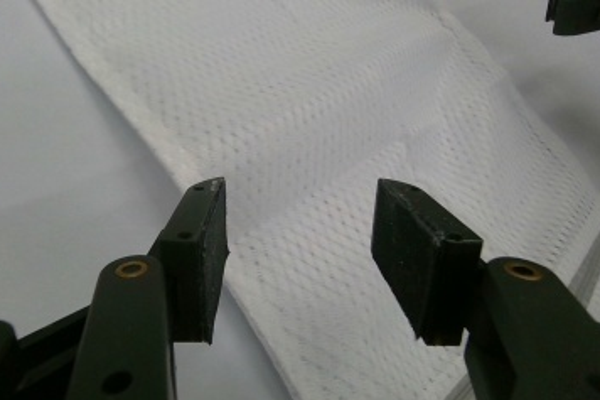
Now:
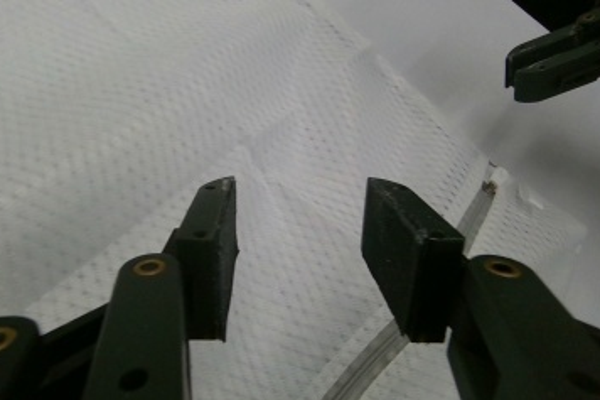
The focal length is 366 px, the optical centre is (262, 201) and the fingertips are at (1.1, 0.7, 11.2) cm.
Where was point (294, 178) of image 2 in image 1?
[438, 180]
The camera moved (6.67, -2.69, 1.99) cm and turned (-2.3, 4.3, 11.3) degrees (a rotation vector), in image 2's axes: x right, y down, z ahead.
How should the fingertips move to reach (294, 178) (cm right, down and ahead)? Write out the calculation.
In image 1: (438, 180)
Lens distortion: small
With the camera's turn undone = (438, 180) rotated by (2.3, -4.3, -11.3) degrees = (398, 136)
Parallax in x = 398 - 294 = 104 px
Pixels from centre = 398 - 262 = 136 px
Depth = (focal length * move right - pixels from centre * move ahead) / parallax = (366 * 6.67 - 136 * 1.99) / 104 = (2441.22 - 270.64) / 104 = 2170.58 / 104 = 20.9 cm
Right of the camera = (x - centre x) * depth / focal length = (294 - 262) * 20.9 / 366 = 1.8 cm
Down from the camera = (y - centre y) * depth / focal length = (178 - 201) * 20.9 / 366 = -1.3 cm
Offset = (right, down, depth) - fingertips = (1.8, -1.3, 20.9) - (1.1, 0.7, 11.2) = (0.7, -2.0, 9.7) cm
Between the fingers? no
